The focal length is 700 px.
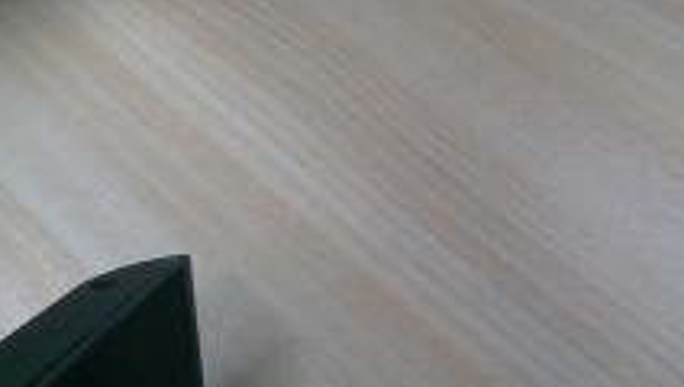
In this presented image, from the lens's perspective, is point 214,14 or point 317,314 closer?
point 317,314

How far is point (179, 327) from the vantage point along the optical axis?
84 millimetres

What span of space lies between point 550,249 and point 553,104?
2.9 centimetres

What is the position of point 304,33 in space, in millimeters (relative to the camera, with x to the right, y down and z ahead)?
(-6, -31, 140)

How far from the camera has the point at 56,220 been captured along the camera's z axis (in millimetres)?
129

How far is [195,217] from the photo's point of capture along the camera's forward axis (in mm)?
125

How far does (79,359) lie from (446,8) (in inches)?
3.83

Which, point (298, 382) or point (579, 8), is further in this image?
point (579, 8)

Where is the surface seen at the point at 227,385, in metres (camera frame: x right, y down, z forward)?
(-0.017, 0.029, 0.110)

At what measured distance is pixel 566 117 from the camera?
0.400ft

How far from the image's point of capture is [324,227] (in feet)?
0.393

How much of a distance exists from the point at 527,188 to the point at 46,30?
99 millimetres

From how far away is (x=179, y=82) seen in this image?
139mm

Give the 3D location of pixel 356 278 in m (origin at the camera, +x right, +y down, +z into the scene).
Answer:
(0.003, 0.014, 0.114)

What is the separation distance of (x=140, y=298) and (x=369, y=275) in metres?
0.045

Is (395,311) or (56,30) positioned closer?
(395,311)

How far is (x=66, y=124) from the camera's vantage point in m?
0.139

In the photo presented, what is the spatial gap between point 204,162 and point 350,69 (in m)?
0.031

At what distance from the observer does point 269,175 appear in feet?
0.415

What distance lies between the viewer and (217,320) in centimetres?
11.5

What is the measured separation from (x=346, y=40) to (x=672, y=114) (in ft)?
0.205
